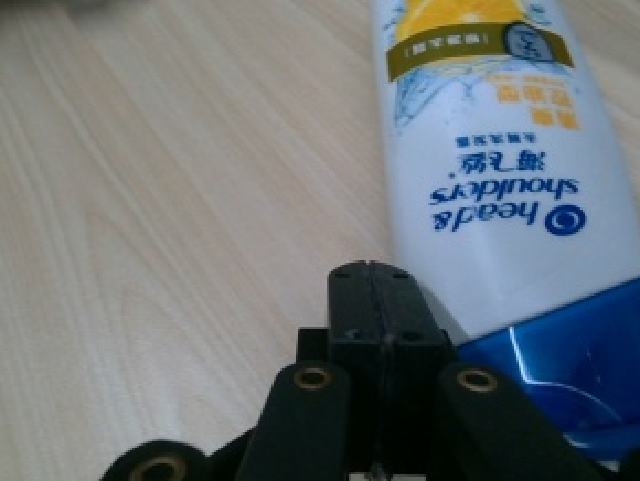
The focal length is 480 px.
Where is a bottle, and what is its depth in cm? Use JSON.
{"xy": [519, 250], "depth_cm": 10.9}
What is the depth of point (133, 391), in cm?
14.0
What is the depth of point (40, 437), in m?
0.139
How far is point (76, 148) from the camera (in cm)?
19.4
